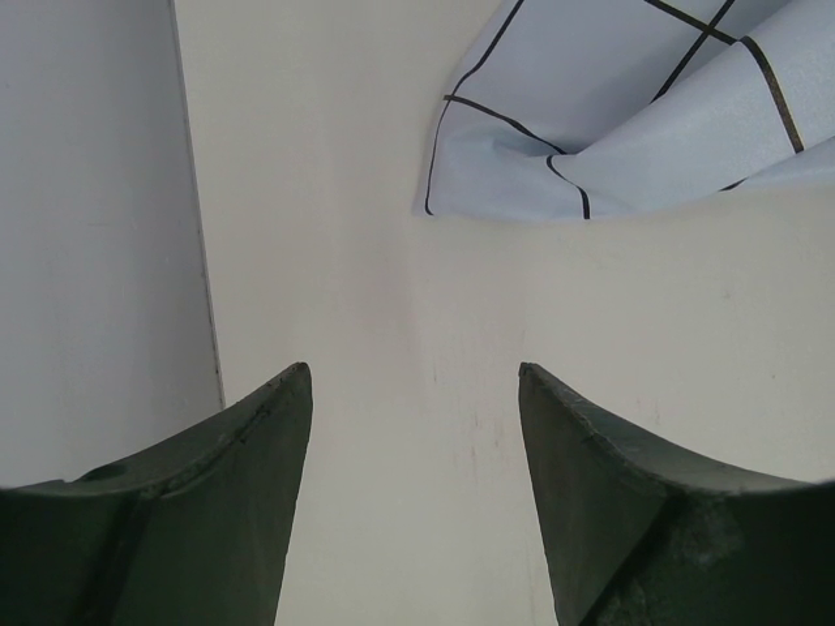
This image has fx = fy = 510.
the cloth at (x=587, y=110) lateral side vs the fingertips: right
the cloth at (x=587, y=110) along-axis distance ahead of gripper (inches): 5.5
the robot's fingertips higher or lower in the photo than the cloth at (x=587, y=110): lower
